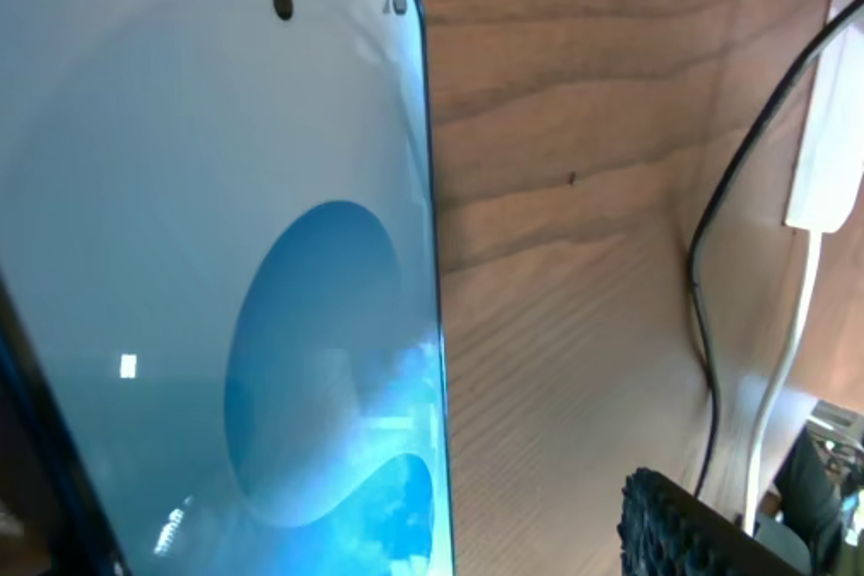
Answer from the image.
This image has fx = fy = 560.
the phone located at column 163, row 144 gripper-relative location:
3 cm to the left, then 6 cm up, then 0 cm forward.
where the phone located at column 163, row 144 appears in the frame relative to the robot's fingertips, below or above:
Above.
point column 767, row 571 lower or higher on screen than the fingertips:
Lower.
